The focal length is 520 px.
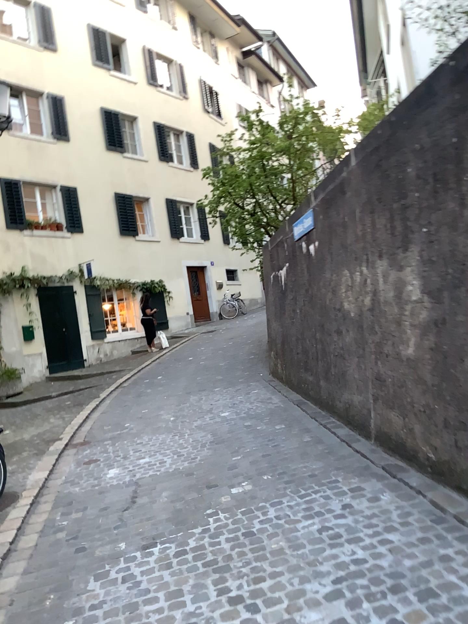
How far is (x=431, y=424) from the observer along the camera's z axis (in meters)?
3.32

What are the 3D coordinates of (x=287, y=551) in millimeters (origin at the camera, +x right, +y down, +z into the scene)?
(292, 1310, 2766)

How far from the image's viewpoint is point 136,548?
307 cm

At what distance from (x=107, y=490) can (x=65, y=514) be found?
1.44 feet

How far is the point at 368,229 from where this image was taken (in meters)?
4.16

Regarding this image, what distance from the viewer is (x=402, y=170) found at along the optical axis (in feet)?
11.7

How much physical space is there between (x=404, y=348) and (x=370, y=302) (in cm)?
64

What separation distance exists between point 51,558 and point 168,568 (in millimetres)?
825

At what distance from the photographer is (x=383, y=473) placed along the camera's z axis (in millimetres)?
3607

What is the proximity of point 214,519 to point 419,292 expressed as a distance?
198 cm

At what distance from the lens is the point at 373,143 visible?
4055 millimetres

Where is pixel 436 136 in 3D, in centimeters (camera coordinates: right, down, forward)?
(121, -100, 309)

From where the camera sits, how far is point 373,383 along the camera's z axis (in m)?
4.18

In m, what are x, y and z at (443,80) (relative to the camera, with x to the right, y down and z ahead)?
(1.22, -1.31, 3.01)

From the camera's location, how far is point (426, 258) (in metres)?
3.31

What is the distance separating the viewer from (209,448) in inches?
191

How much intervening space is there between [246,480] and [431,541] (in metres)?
1.55

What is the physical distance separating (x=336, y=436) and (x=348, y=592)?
2.30 meters

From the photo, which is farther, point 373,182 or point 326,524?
point 373,182
